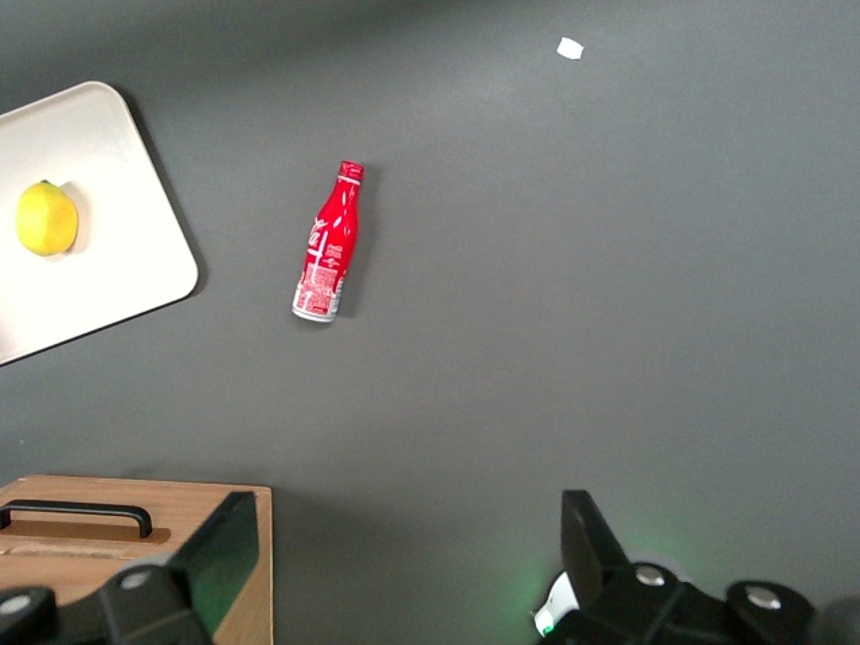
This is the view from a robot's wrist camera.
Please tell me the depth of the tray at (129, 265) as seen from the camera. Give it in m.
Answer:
0.629 meters
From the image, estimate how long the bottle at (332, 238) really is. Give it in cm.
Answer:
18.6 centimeters
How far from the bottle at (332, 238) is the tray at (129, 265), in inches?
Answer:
10.3 inches
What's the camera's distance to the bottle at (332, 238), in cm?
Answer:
59.2 centimeters
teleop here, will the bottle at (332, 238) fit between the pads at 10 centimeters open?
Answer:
yes
